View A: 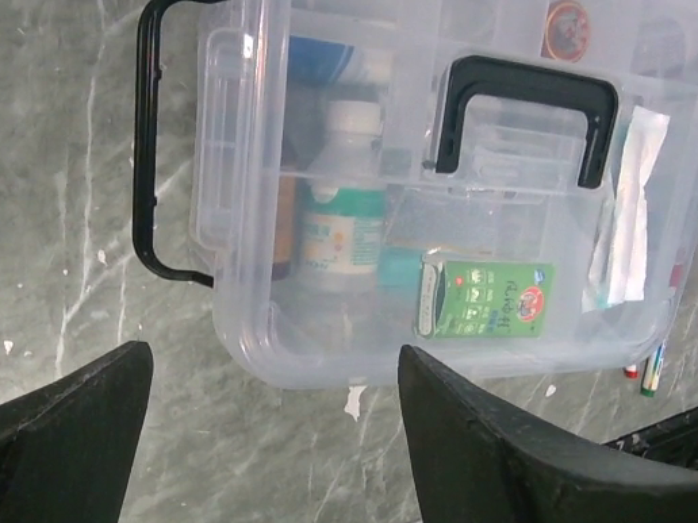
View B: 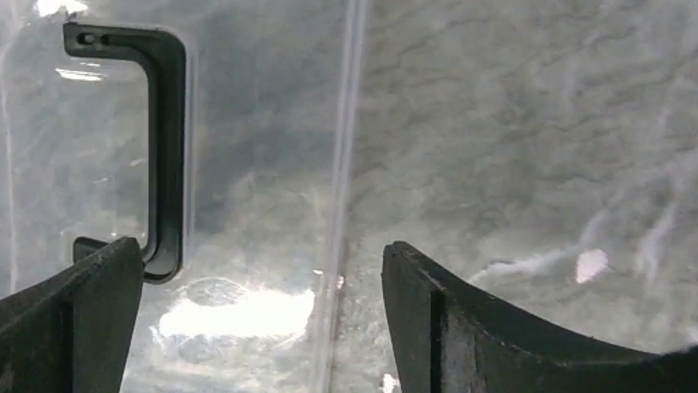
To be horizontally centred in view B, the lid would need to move right.
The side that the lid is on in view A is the right.
